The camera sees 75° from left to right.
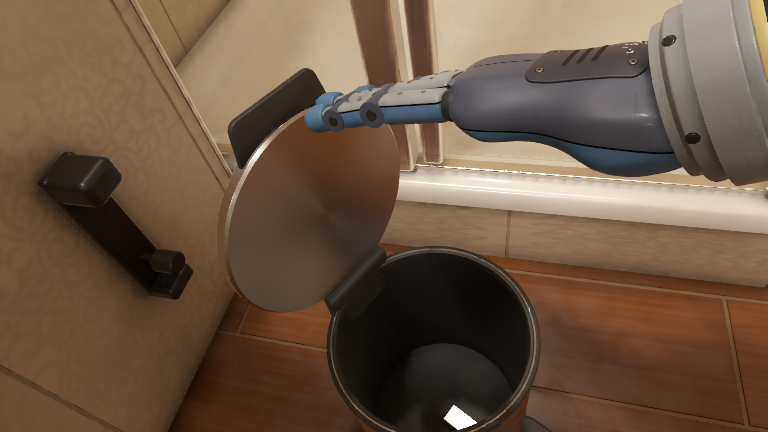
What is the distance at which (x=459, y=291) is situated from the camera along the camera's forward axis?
493 mm

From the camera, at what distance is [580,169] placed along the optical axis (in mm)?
576

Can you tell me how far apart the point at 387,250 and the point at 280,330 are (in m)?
0.19

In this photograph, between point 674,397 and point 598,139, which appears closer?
point 598,139

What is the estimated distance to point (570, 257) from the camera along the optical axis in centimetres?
65.3

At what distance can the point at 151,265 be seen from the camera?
0.50 metres

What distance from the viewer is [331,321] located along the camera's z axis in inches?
16.51

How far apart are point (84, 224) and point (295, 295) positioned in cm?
21.5

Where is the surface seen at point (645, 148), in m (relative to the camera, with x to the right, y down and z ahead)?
(0.084, -0.022, 0.161)

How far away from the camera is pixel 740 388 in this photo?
541mm

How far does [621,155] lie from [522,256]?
1.734 ft

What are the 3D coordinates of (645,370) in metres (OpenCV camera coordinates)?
(0.297, 0.175, 0.567)

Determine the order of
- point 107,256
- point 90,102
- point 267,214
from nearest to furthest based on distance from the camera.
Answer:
point 267,214 → point 90,102 → point 107,256

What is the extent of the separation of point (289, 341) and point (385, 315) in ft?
0.68

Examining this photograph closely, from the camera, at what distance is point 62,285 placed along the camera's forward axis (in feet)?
1.46

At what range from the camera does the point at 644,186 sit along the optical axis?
1.823 ft

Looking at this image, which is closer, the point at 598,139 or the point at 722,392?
the point at 598,139

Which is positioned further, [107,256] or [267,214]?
[107,256]

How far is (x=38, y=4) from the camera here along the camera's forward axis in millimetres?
398

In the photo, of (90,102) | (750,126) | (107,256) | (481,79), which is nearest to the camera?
(750,126)

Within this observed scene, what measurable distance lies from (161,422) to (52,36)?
16.99 inches

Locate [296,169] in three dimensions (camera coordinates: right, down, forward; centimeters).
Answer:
(-5.9, -3.1, 33.7)

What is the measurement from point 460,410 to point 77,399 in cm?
37.8
